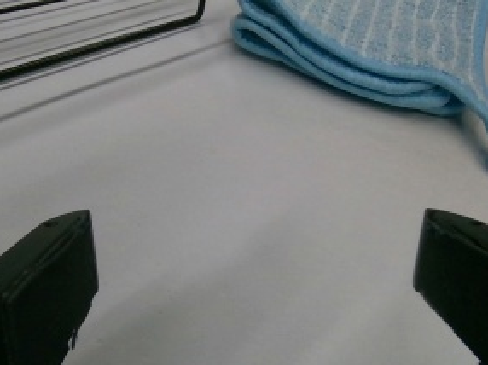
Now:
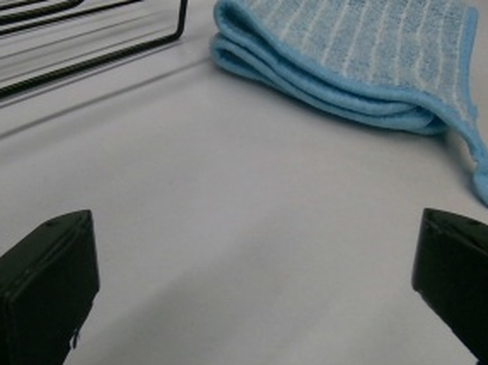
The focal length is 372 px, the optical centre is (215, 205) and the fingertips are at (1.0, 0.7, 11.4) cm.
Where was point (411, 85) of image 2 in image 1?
[430, 64]
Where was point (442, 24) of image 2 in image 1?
[456, 11]
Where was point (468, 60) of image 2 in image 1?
[482, 44]
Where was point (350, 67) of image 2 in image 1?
[369, 48]
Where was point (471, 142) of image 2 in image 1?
out of view
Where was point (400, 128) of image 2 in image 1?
[418, 108]
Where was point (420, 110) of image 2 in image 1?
[438, 89]
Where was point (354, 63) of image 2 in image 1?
[372, 44]
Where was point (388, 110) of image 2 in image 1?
[407, 89]
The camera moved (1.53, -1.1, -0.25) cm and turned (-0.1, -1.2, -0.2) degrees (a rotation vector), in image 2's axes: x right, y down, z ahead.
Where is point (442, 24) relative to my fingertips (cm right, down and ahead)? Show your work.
Same point in image 1: (456, 11)
Lens distortion: small
Without the rotation = (456, 11) rotated by (0.1, 1.2, 0.2) degrees = (468, 8)
Parallax in x = 468 - 442 = 26 px
Pixels from centre = 468 - 215 = 253 px
Depth = (focal length * move right - pixels from centre * move ahead) / parallax = (372 * 1.53 - 253 * (-0.25)) / 26 = (569.16 - (-63.25)) / 26 = 632.41 / 26 = 24.3 cm
Right of the camera: about 15.0 cm
Down from the camera: about -11.9 cm
Offset = (right, down, depth) - fingertips = (15.0, -11.9, 24.3) - (1.0, 0.7, 11.4) = (14.0, -12.6, 12.9) cm
Between the fingers? no
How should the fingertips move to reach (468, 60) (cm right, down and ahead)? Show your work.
Same point in image 1: (482, 44)
Lens distortion: small
Without the rotation = (482, 44) rotated by (0.1, 1.2, 0.2) degrees = (495, 42)
Parallax in x = 495 - 468 = 27 px
Pixels from centre = 495 - 215 = 280 px
Depth = (focal length * move right - pixels from centre * move ahead) / parallax = (372 * 1.53 - 280 * (-0.25)) / 27 = (569.16 - (-70)) / 27 = 639.16 / 27 = 23.7 cm
Right of the camera: about 16.3 cm
Down from the camera: about -9.3 cm
Offset = (right, down, depth) - fingertips = (16.3, -9.3, 23.7) - (1.0, 0.7, 11.4) = (15.3, -10.0, 12.3) cm
Between the fingers? no
